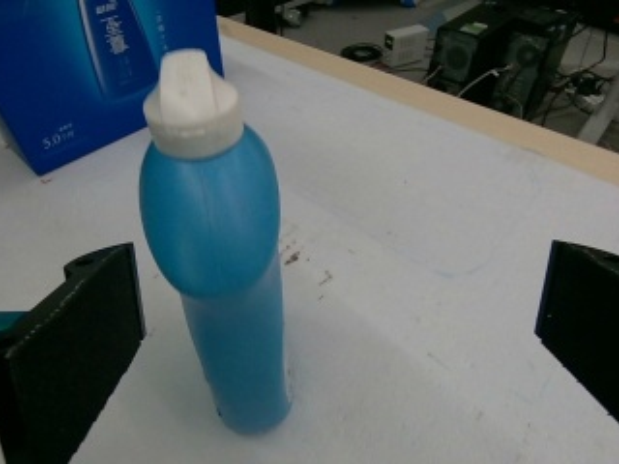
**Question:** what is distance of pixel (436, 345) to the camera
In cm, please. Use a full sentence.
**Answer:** Relative to the camera, pixel (436, 345) sits at a depth of 28.8 centimetres.

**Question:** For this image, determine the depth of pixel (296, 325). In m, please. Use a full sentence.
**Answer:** Along the camera's viewing axis, pixel (296, 325) is 0.298 metres out.

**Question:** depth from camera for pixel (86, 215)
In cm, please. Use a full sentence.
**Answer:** Pixel (86, 215) has a depth from the camera of 37.8 centimetres.

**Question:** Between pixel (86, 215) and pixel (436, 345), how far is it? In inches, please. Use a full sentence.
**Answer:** The Euclidean distance from pixel (436, 345) to pixel (86, 215) measures 12.5 inches.

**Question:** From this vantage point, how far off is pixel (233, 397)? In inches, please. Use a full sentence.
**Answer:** The range from the camera to pixel (233, 397) is 8.2 inches.

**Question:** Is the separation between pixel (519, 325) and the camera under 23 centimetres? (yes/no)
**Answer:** no

